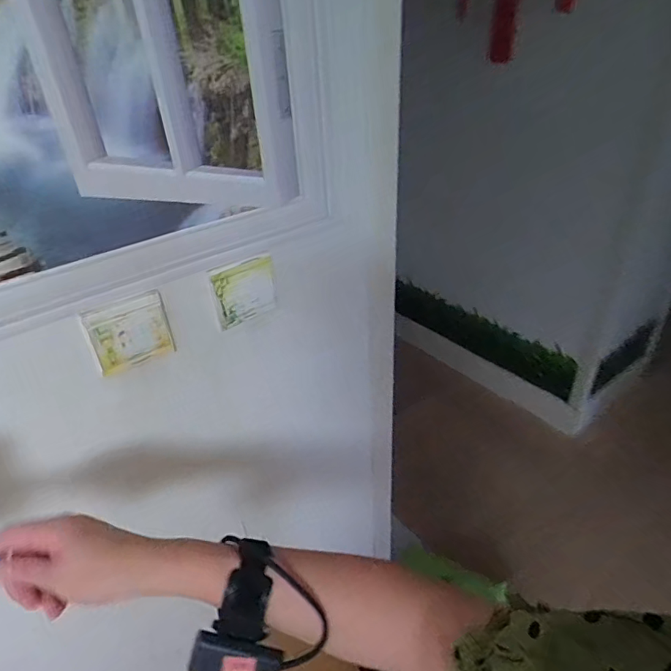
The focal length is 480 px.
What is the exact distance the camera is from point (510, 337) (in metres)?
2.15

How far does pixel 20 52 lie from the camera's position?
15.64 inches

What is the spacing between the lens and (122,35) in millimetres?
439

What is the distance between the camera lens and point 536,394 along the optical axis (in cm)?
212.6

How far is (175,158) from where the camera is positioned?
510 mm

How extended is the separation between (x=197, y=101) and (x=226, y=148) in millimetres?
56

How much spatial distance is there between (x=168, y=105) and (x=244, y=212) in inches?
5.68

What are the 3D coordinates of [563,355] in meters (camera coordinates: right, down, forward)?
(0.952, 0.083, 1.994)

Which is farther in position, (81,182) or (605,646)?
(81,182)

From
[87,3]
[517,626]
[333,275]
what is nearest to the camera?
[517,626]

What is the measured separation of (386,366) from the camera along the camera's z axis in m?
0.88

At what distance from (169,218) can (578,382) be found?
2049 mm

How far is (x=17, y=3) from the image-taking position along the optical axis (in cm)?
38.5

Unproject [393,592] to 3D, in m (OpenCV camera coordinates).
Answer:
(0.048, 0.209, 0.389)

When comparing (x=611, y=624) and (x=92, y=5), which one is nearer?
(x=611, y=624)

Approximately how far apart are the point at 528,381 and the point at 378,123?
1.81m

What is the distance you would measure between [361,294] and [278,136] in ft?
0.94

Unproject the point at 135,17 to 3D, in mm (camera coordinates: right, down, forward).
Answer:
(-184, -292, 439)

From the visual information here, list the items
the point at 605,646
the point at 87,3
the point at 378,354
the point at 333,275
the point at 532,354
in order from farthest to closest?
1. the point at 532,354
2. the point at 378,354
3. the point at 333,275
4. the point at 87,3
5. the point at 605,646

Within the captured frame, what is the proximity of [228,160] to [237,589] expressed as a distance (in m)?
0.44

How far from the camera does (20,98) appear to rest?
0.41m

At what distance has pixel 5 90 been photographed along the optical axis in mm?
402

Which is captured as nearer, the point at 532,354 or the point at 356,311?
the point at 356,311
